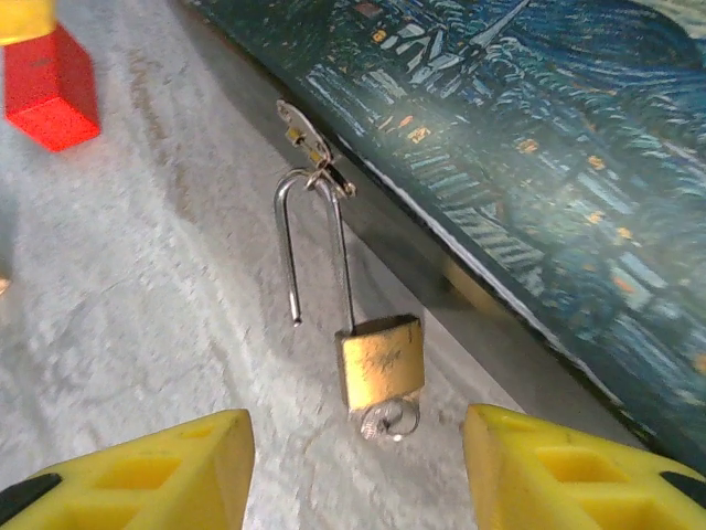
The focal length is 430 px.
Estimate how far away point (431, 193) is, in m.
0.091
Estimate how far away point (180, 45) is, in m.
0.245
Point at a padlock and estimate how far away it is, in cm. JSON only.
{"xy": [368, 398], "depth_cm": 14.1}
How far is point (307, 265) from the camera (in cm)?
18.5
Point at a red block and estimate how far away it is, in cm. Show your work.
Pixel: (50, 85)
Edges: (42, 37), (56, 150)
Span in the image = sqrt((56 - 42)**2 + (150 - 37)**2) = 114 px
True span ~ 5.5 cm
Distance = focal length * true span / span in the image = 430 * 5.5 / 114 = 20.7 cm
